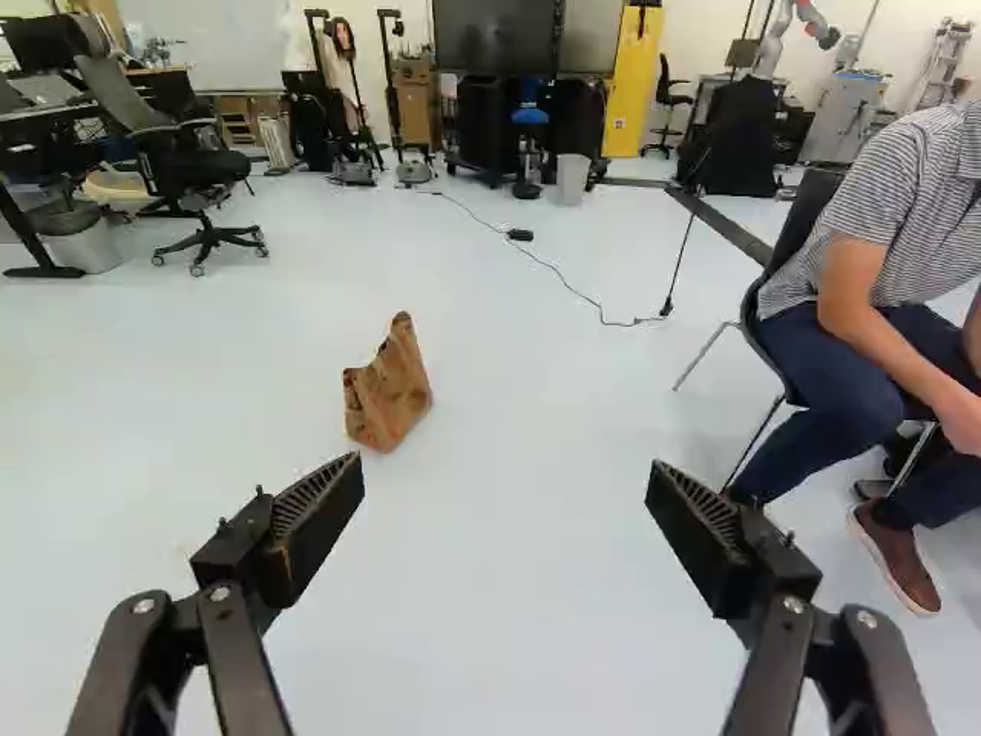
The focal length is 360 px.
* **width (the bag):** 0.39 m
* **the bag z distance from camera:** 1.23 m
